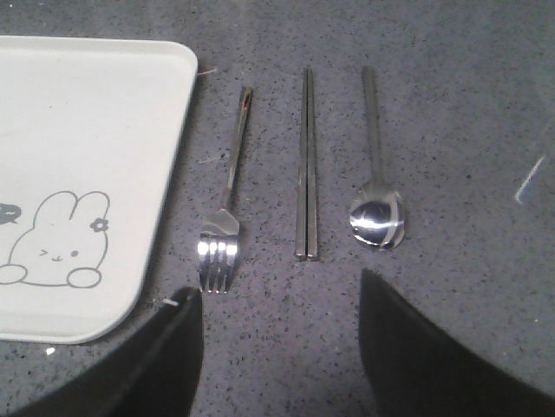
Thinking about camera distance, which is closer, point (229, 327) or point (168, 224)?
point (229, 327)

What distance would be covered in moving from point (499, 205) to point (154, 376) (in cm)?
27.7

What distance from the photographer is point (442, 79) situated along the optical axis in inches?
14.48

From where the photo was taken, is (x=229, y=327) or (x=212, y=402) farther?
(x=229, y=327)

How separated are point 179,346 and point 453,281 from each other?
210mm

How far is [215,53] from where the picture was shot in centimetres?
39.2

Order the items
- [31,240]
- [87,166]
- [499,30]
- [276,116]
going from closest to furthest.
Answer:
1. [31,240]
2. [87,166]
3. [276,116]
4. [499,30]

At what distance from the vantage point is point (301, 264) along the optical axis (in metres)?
0.266

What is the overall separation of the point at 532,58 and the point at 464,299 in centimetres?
25.5

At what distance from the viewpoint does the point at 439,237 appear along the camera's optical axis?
0.277 m

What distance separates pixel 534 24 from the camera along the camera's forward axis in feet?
1.361

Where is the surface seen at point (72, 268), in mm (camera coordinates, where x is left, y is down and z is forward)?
(124, 43, 264)

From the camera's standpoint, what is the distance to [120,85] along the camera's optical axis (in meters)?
0.364

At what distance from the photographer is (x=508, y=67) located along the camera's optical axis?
1.236 feet

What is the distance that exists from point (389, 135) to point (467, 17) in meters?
0.187

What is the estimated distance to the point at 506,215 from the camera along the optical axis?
0.286 metres

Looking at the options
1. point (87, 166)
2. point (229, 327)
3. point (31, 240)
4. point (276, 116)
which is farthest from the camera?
point (276, 116)

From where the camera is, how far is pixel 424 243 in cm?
27.4

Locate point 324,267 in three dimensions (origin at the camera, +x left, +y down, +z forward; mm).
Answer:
(-31, 43, 265)

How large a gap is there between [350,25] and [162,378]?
403mm

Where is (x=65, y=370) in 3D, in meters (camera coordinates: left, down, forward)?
(0.112, 0.092, 0.231)

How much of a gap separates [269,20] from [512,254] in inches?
11.91

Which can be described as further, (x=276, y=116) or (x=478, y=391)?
(x=276, y=116)
